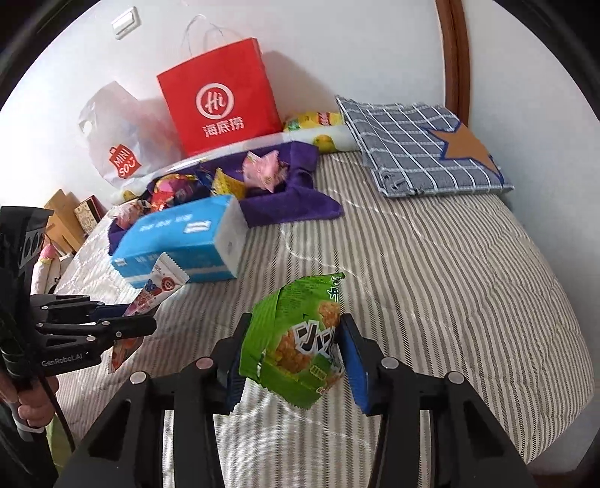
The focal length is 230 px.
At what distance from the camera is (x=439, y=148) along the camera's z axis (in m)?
0.312

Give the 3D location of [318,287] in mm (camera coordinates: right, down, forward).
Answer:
(11, 14, 118)

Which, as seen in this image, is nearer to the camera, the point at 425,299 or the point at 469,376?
the point at 469,376

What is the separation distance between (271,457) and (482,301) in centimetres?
22.0

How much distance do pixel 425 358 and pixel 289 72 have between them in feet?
1.954

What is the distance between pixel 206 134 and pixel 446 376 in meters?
0.558

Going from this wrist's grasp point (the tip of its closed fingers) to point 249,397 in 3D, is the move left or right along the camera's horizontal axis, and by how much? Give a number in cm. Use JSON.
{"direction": "left", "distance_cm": 3.7}

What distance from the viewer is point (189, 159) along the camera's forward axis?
43.2 cm

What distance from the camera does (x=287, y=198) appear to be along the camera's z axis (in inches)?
10.34

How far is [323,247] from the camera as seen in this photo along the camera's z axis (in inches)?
9.59

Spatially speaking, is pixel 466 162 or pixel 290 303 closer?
pixel 290 303

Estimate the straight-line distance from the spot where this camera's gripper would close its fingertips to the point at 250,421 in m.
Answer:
0.087

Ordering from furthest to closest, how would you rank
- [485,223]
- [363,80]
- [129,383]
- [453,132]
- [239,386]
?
1. [363,80]
2. [453,132]
3. [485,223]
4. [239,386]
5. [129,383]

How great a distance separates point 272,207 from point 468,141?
0.392m

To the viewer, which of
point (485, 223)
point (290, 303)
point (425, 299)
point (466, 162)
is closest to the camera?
point (290, 303)

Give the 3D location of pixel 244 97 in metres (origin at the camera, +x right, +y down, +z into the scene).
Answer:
(-0.104, -0.327, 0.370)

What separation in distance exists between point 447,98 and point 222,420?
757 mm

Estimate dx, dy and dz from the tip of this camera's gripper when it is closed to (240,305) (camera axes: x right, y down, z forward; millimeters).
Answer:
(-53, 5, 78)

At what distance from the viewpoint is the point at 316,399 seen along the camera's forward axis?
0.327ft

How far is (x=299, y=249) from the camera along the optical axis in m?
0.248

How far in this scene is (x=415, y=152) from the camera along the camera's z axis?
309 millimetres

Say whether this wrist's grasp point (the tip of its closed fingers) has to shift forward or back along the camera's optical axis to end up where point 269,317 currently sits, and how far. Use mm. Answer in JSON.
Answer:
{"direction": "back", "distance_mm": 26}

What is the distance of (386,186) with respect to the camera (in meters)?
0.270

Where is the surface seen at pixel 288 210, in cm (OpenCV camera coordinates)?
(-0.9, -6.1, 27.1)

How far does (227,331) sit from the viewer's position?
0.191 m

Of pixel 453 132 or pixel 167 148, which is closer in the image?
pixel 453 132

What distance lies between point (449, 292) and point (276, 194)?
8.35 inches
